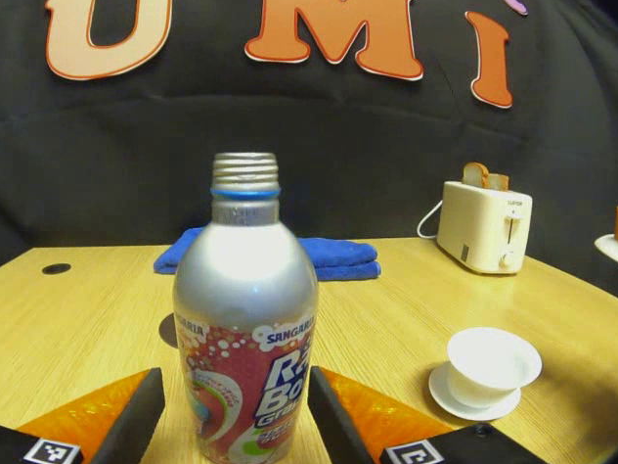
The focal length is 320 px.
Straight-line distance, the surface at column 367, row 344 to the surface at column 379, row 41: 56 centimeters.
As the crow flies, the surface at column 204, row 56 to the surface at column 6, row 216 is 49 centimeters.
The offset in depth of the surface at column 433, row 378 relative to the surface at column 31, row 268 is -16 centimeters.
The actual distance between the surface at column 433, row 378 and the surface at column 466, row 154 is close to 57 centimeters.
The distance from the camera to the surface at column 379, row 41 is 48 centimeters.
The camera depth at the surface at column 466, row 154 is 60 centimeters.
